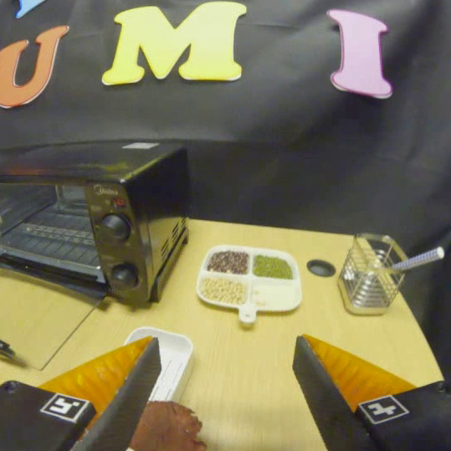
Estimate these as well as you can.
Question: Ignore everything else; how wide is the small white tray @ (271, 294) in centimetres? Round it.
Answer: 16

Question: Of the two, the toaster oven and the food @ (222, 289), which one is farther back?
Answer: toaster oven

